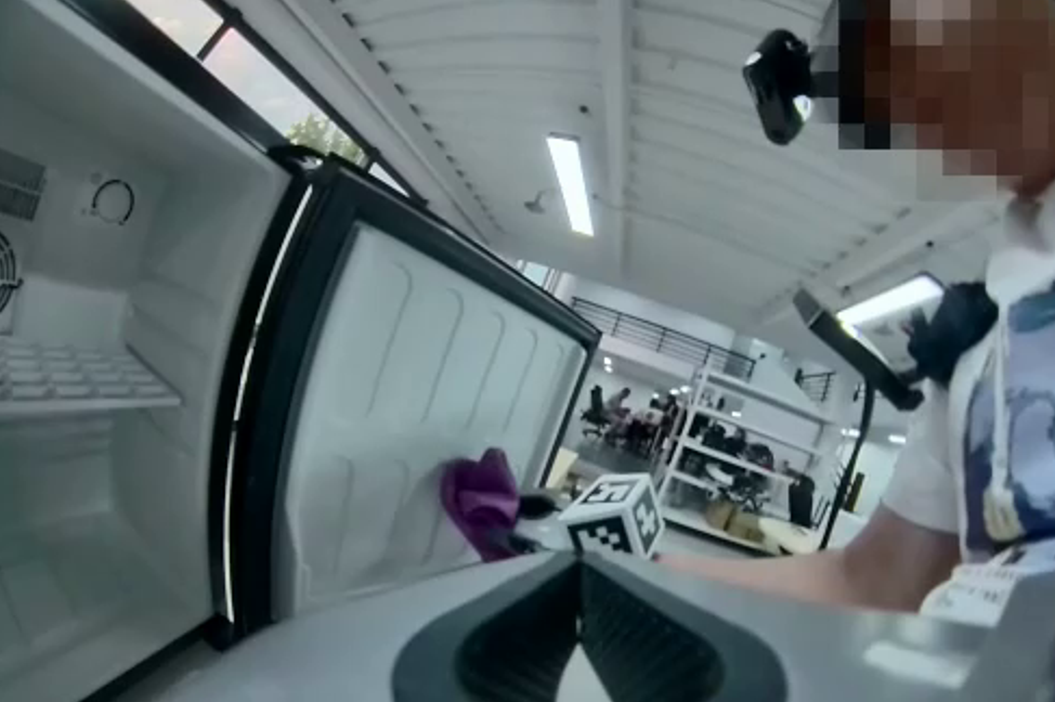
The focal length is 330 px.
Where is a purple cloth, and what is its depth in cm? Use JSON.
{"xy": [477, 495], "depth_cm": 31.3}
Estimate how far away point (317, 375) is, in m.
0.19
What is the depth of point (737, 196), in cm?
192.8
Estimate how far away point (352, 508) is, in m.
0.25
